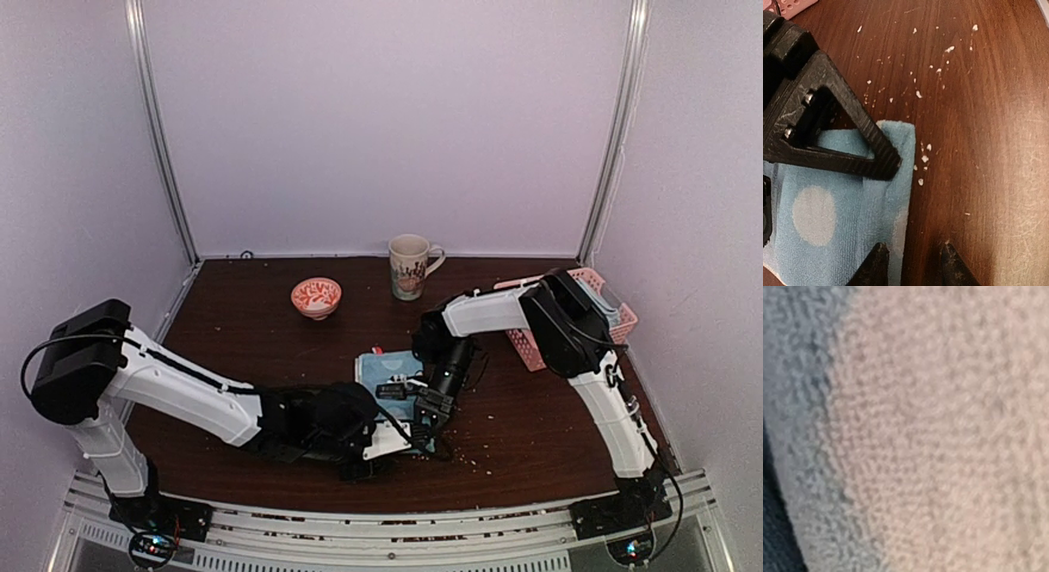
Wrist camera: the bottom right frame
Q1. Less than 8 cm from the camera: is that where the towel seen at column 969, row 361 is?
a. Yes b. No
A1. a

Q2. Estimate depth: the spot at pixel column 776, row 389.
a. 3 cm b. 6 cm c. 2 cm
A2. b

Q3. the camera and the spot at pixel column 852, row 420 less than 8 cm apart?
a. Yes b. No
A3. a

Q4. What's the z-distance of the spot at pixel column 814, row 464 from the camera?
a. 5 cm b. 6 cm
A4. b

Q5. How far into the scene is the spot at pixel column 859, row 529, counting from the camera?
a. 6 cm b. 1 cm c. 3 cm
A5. a

